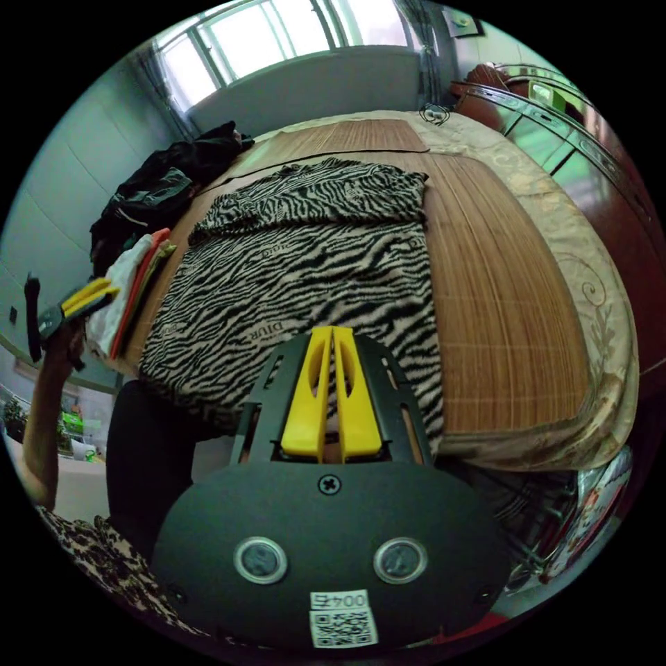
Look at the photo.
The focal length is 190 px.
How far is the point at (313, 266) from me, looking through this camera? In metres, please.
0.301 metres
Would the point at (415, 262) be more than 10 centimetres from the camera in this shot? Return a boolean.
true
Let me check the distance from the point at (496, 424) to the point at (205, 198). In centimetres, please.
109.1 centimetres
